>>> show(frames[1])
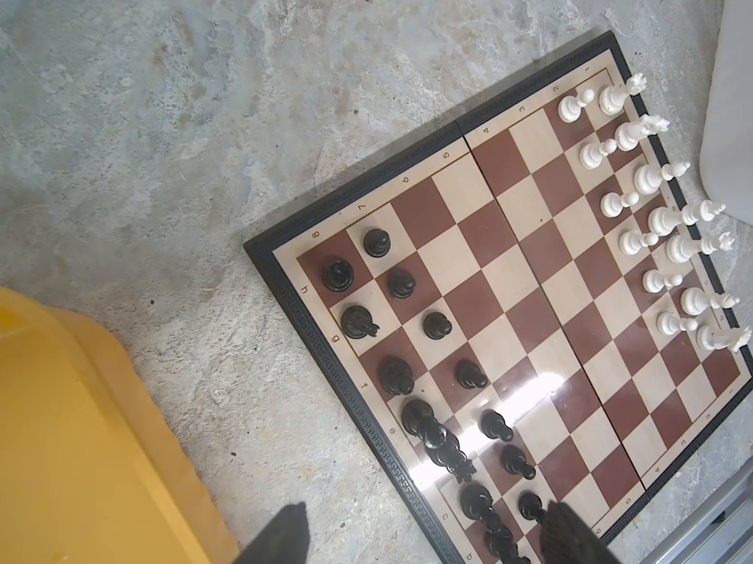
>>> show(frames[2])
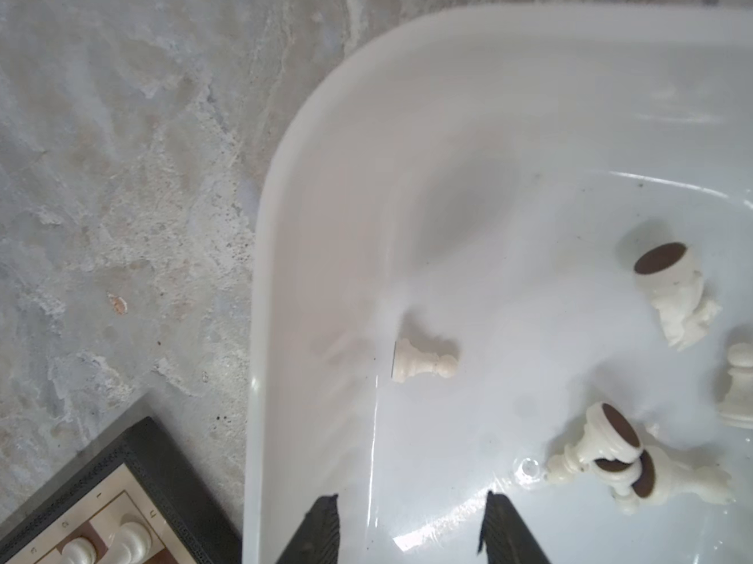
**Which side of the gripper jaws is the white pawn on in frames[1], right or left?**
right

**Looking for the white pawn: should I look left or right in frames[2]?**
right

